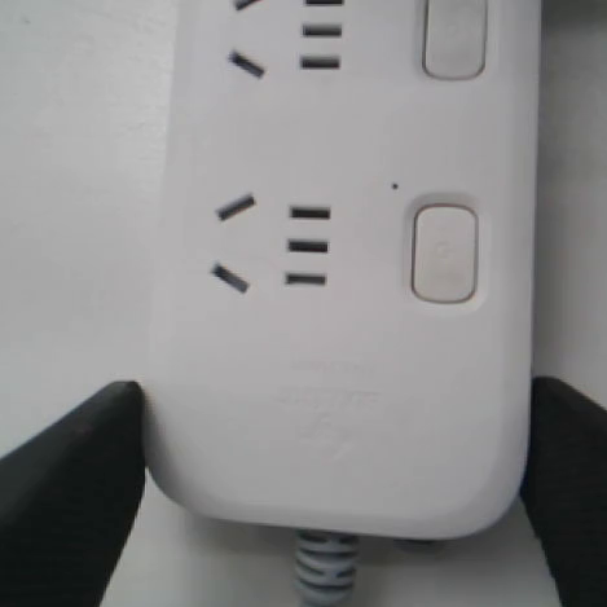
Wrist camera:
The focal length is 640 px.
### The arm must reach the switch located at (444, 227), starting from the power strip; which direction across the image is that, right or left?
Right

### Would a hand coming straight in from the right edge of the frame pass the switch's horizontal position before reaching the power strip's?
Yes

